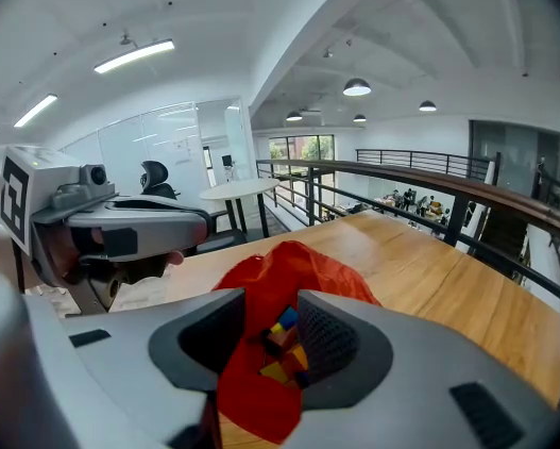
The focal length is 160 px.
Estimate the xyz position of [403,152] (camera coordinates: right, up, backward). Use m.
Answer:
(4.775, 2.668, -5.042)

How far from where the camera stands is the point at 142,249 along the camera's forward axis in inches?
3.66

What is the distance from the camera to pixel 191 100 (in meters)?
2.394

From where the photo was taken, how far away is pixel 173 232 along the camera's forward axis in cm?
10.4

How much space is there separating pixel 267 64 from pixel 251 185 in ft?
5.478

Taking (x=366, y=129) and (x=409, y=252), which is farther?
(x=366, y=129)

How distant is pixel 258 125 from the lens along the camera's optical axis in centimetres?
539.8

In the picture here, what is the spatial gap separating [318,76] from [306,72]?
1.440ft

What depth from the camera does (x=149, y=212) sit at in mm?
99

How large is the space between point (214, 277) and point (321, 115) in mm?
6231

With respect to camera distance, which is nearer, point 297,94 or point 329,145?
point 297,94

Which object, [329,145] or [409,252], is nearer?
[409,252]

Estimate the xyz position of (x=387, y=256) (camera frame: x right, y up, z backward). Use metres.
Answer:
(0.370, -0.115, -0.501)

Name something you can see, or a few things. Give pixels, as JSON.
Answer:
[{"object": "bag", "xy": [252, 403]}]

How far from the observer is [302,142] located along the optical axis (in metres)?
6.539

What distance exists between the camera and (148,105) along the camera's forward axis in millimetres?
2120

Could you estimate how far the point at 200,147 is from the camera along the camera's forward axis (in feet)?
9.338

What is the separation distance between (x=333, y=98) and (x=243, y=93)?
4188 millimetres
